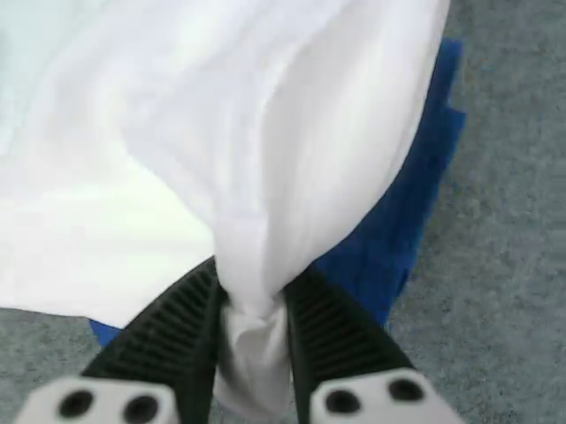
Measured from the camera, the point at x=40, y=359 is 24.8 cm away.
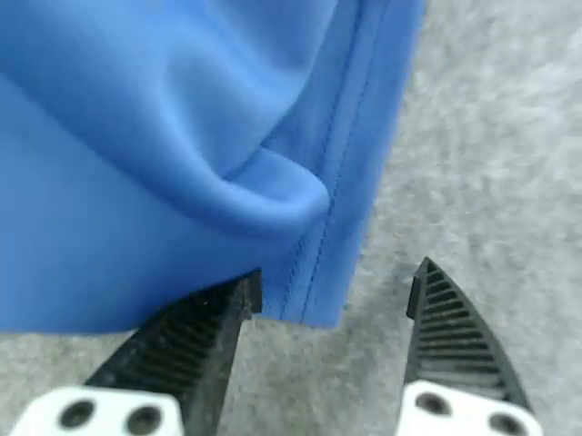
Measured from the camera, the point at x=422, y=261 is 12.8 cm away.
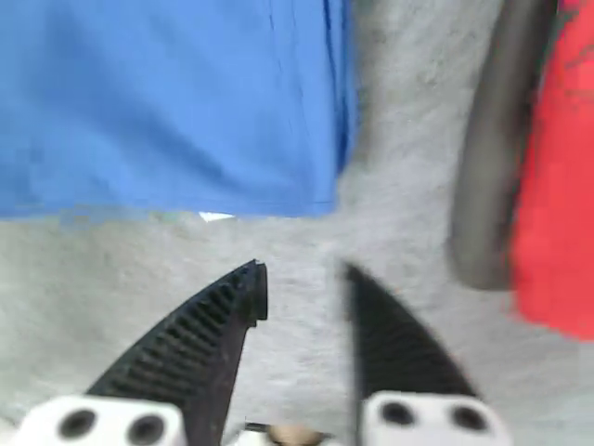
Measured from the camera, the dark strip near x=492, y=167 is 16.8 cm away.
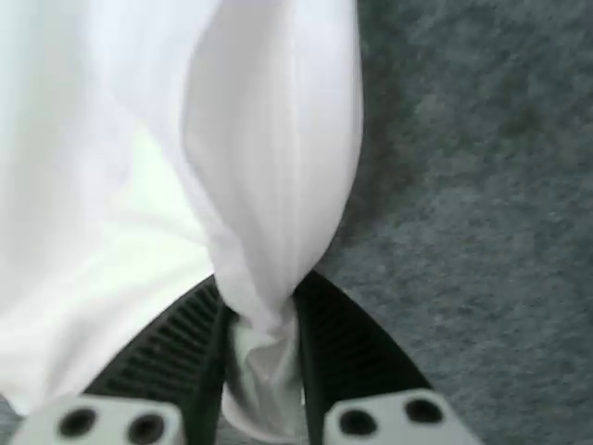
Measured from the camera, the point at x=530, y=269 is 16.3 cm away.
